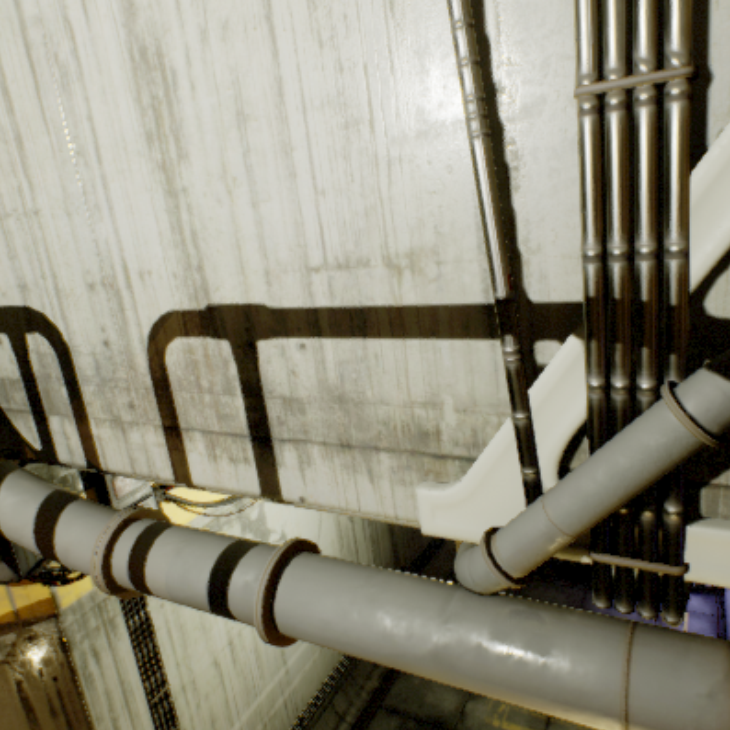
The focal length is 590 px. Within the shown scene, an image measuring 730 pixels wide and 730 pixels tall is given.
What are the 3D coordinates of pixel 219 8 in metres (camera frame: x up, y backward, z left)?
(1.93, -3.20, 0.77)

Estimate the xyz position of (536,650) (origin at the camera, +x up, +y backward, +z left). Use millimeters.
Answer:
(-1360, -2790, -826)

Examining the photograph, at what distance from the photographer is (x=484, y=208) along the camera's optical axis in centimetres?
265

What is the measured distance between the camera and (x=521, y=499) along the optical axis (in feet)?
10.0

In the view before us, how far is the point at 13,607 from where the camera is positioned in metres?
6.39

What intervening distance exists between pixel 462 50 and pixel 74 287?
3377mm

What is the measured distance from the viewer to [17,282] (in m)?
4.87

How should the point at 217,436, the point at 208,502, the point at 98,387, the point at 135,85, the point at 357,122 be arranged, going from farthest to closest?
the point at 208,502 → the point at 98,387 → the point at 217,436 → the point at 135,85 → the point at 357,122

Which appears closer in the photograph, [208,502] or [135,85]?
[135,85]

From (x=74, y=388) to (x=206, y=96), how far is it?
2.70 meters

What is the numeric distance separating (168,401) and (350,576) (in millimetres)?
1895

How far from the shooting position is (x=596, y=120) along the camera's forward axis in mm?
2323

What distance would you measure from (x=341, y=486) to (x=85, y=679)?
4.92 meters

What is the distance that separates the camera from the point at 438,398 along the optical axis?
128 inches

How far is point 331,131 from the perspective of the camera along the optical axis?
308cm

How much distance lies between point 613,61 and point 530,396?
149 cm

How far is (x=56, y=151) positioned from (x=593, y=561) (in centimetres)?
429

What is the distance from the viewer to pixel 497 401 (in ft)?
10.1

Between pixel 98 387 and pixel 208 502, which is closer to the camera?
pixel 98 387

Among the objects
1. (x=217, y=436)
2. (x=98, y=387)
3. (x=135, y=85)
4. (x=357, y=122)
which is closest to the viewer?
(x=357, y=122)

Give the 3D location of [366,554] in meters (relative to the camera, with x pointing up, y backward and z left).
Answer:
(-3.81, -11.96, -0.08)

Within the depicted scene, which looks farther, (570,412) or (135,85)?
(135,85)

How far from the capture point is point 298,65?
3.07m
